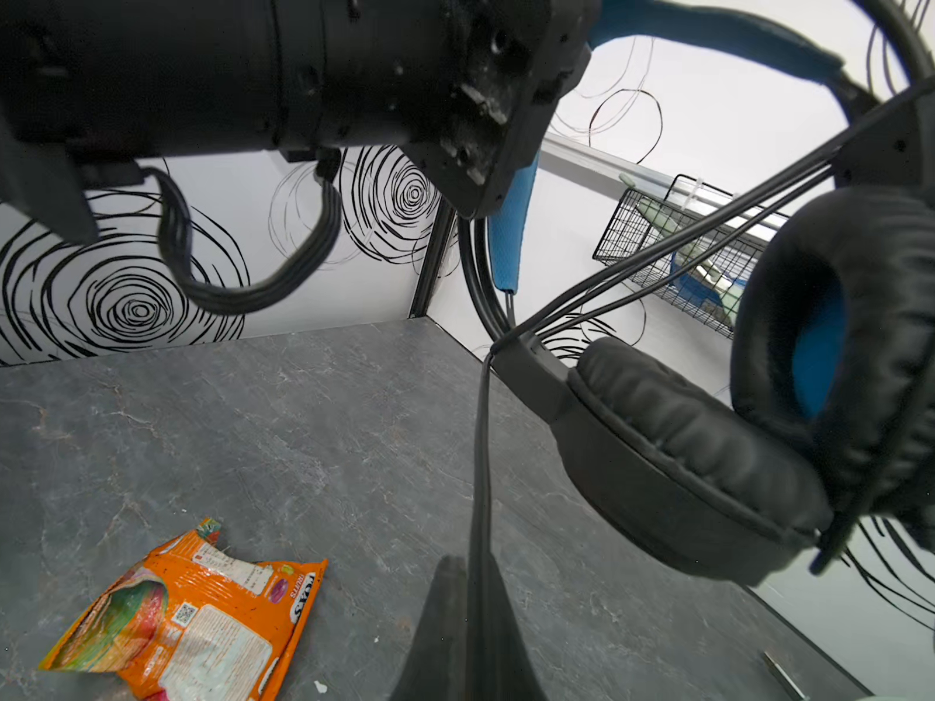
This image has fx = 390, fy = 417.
Q1. Turned upside down, would this picture show the black headset at 906,439 on the gripper's right? Return JSON.
A1. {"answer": "no"}

Q2. If the arm slides the black headset at 906,439 to the left in the image, does that move it away from or toward the orange snack packet at 193,626? Return JSON.
A2. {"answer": "toward"}

Q3. From the camera's perspective, if the gripper moves sideways to knock the orange snack packet at 193,626 aside, is the gripper side closest to the orange snack packet at 193,626 its right or left? Return JSON.
A3. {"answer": "left"}

Q4. If you index the photo as a matrix with rows counted from the top, does the orange snack packet at 193,626 sit in an earlier row than the black headset at 906,439? Return JSON.
A4. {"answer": "no"}

